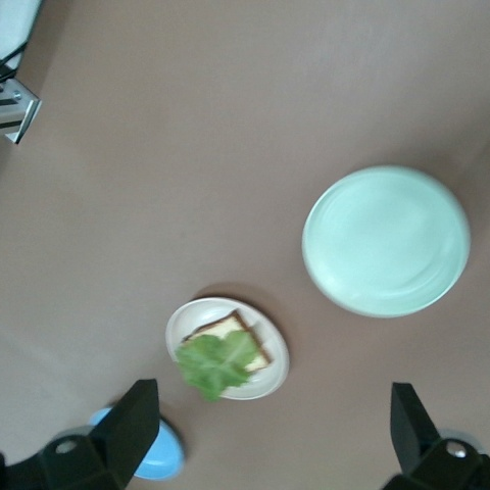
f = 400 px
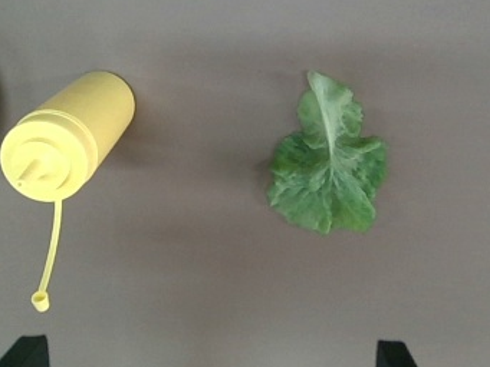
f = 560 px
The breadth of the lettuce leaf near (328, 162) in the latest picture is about one hundred ten millimetres.
